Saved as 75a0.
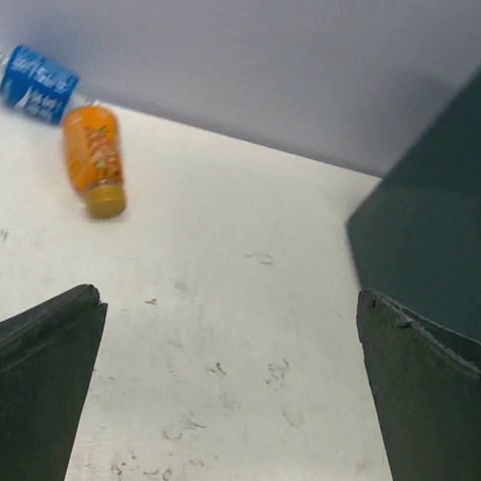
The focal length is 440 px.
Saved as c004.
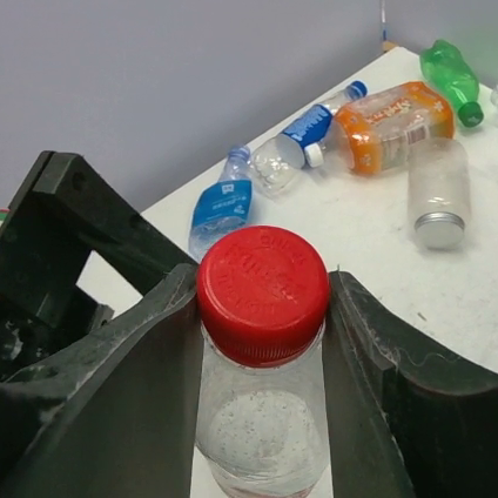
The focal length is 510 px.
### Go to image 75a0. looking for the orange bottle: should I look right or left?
left

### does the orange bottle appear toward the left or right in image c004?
right

